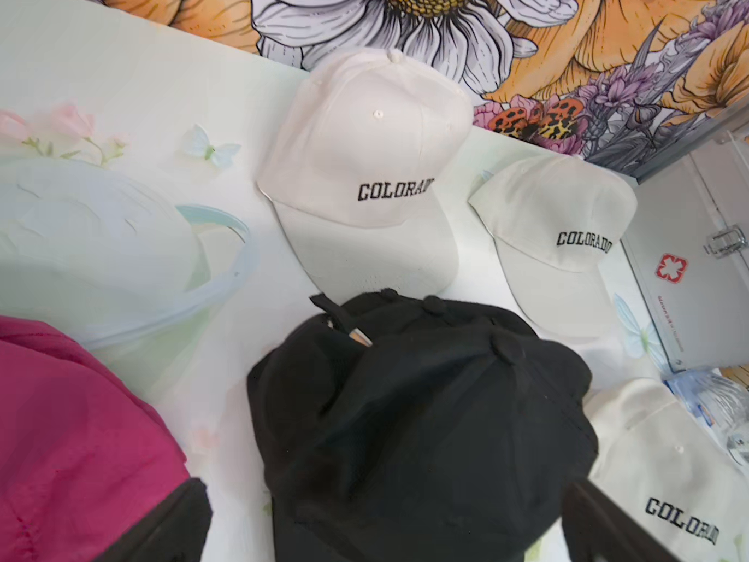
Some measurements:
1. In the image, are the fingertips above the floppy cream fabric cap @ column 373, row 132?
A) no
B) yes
A)
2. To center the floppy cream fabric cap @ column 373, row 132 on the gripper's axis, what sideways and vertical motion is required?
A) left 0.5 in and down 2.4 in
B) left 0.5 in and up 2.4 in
B)
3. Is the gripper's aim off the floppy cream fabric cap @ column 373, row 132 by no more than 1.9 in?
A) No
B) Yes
A)
